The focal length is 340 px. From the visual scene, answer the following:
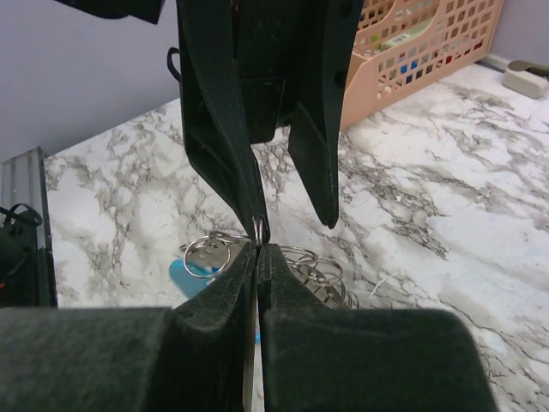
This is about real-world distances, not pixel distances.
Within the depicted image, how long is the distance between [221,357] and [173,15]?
0.692 meters

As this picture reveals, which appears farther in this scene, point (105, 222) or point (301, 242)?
point (105, 222)

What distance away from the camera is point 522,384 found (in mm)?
255

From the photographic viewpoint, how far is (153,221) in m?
0.446

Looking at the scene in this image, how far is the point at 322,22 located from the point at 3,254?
450 millimetres

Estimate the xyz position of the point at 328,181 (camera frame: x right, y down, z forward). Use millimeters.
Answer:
(29, -14, 184)

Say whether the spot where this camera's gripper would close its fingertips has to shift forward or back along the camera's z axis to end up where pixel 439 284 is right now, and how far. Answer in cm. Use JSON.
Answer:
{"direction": "forward", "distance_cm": 16.9}

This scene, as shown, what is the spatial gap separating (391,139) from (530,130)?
6.79 inches

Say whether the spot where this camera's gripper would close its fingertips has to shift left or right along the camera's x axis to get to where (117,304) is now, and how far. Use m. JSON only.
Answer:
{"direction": "left", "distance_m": 0.170}

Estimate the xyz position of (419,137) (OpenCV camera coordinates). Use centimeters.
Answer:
(19.5, -9.5, 46.0)

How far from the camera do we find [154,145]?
1.860ft

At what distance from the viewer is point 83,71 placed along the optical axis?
23.37 inches

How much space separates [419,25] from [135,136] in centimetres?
51.8

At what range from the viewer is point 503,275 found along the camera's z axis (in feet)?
1.027

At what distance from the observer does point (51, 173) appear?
570mm

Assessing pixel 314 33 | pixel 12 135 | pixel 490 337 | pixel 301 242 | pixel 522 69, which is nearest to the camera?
pixel 314 33

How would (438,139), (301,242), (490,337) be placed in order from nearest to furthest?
1. (490,337)
2. (301,242)
3. (438,139)

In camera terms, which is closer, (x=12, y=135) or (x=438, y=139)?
(x=438, y=139)

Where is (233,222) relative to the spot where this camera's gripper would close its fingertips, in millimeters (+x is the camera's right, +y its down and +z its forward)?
(-45, 0, 269)

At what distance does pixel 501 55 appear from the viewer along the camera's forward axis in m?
0.550

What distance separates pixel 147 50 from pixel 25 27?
18.4cm

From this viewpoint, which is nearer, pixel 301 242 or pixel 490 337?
pixel 490 337

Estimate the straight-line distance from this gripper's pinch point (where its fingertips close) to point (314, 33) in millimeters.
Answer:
113

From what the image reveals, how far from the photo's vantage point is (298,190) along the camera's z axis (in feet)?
1.430

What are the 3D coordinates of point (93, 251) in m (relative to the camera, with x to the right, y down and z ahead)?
(-0.235, 0.056, 0.432)

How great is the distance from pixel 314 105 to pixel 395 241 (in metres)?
0.223

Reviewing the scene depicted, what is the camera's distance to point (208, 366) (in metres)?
0.050
